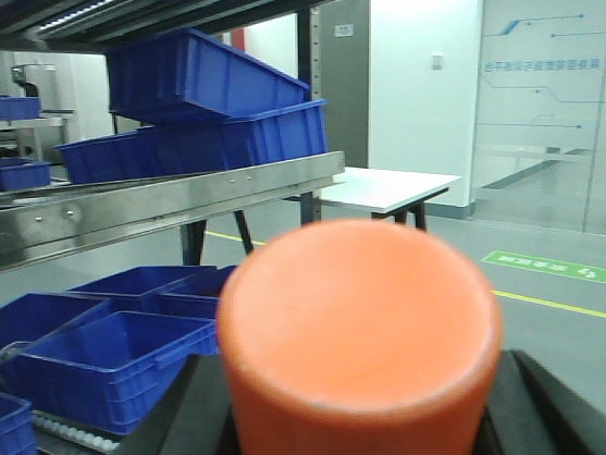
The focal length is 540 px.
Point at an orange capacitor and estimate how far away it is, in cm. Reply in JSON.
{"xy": [359, 358], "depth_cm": 7.5}
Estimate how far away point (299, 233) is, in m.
0.10
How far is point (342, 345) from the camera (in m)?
0.08
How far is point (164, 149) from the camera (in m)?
1.45
